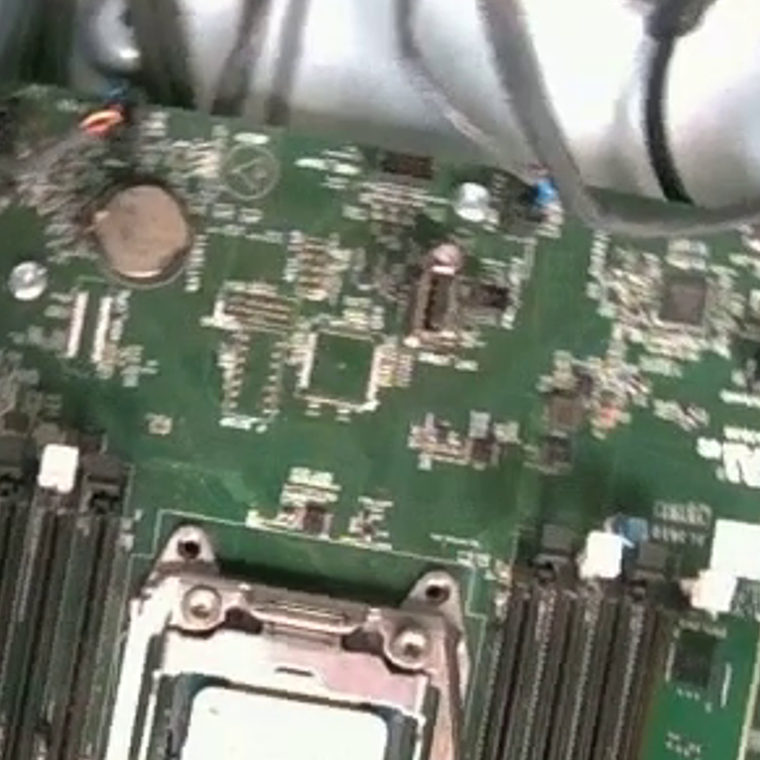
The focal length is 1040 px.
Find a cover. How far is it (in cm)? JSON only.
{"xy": [288, 615], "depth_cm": 22.5}
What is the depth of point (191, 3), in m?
0.25
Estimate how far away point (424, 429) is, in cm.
23.2
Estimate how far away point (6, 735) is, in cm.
22.9
